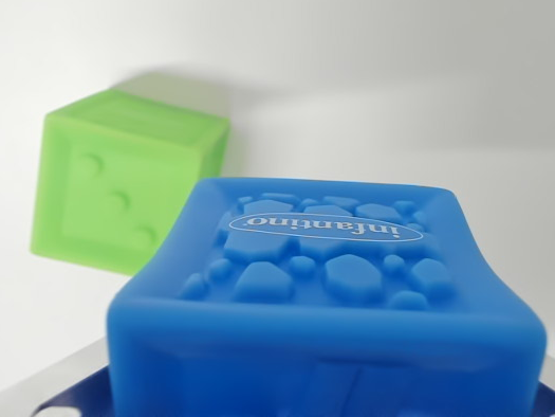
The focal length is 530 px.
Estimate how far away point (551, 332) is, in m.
0.263
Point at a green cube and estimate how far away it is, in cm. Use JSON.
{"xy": [124, 157], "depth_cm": 18.7}
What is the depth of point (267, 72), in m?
0.229
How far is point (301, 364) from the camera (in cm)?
6.9
